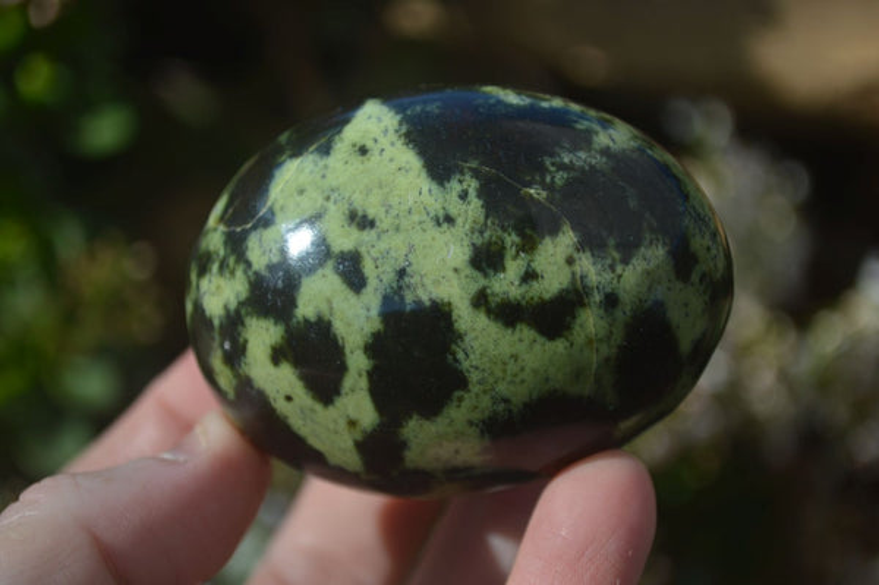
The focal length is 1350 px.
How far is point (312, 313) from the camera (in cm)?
17.1
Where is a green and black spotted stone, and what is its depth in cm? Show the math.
Position in the image: (454, 291)
Edges: (191, 317), (727, 264)
Apparent size = sqrt((727 - 191)^2 + (317 - 264)^2) = 539 px
Actual size ≈ 6.9 cm
Distance = focal length * actual size / apparent size = 1350 * 6.9 / 539 = 17.3 cm
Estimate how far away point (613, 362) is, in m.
0.173
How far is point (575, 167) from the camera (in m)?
0.174
